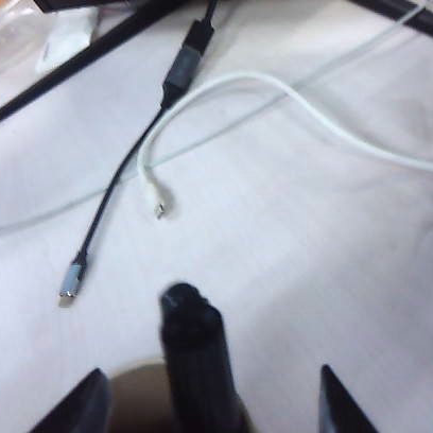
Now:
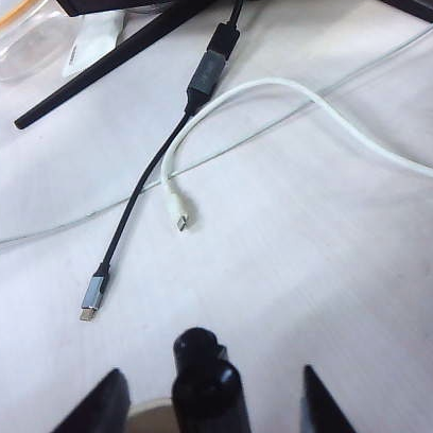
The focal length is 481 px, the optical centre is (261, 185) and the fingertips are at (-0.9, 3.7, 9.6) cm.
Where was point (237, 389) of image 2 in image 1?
[219, 327]
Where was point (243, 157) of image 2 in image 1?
[219, 148]
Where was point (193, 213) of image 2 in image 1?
[170, 202]
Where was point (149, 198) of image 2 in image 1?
[126, 189]
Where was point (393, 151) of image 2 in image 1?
[361, 139]
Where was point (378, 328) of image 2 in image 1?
[349, 302]
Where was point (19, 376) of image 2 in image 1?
out of view
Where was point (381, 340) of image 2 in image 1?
[352, 313]
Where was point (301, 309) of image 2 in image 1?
[276, 288]
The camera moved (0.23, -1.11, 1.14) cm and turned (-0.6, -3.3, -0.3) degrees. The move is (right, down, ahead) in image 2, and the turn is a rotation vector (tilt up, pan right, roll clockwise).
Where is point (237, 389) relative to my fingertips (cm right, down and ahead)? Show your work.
Match in image 1: (219, 327)
Lens distortion: small
Corrected for the turn = (219, 327) rotated by (0.6, 3.3, 0.3) degrees = (246, 321)
Parallax in y = 321 − 389 = -68 px
Pixels from centre = 321 − 185 = 136 px
Depth = (focal length × move down − pixels from centre × move ahead) ÷ parallax = (481 × (-1.11) − 136 × 1.14) ÷ (-68) = (-533.91 − 155.04) ÷ (-68) = -688.95 ÷ (-68) = 10.1 cm
Right of the camera = (x − centre x) × depth ÷ focal length = (237 − 261) × 10.1 ÷ 481 = -0.5 cm
Down from the camera = (y − centre y) × depth ÷ focal length = (389 − 185) × 10.1 ÷ 481 = 4.3 cm
Offset = (right, down, depth) − fingertips = (-0.5, 4.3, 10.1) − (-0.9, 3.7, 9.6) = (0.4, 0.6, 0.5) cm
Between the fingers? yes
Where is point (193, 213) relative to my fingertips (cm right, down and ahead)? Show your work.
Match in image 1: (170, 202)
Lens distortion: small
Corrected for the turn = (170, 202) rotated by (0.6, 3.3, 0.3) degrees = (198, 196)
Parallax in y = 196 − 213 = -17 px
Pixels from centre = 196 − 185 = 11 px
Depth = (focal length × move down − pixels from centre × move ahead) ÷ parallax = (481 × (-1.11) − 11 × 1.14) ÷ (-17) = (-533.91 − 12.54) ÷ (-17) = -546.45 ÷ (-17) = 32.1 cm
Right of the camera = (x − centre x) × depth ÷ focal length = (193 − 261) × 32.1 ÷ 481 = -4.5 cm
Down from the camera = (y − centre y) × depth ÷ focal length = (213 − 185) × 32.1 ÷ 481 = 1.9 cm
Offset = (right, down, depth) − fingertips = (-4.5, 1.9, 32.1) − (-0.9, 3.7, 9.6) = (-3.6, -1.8, 22.5) cm
Between the fingers? no
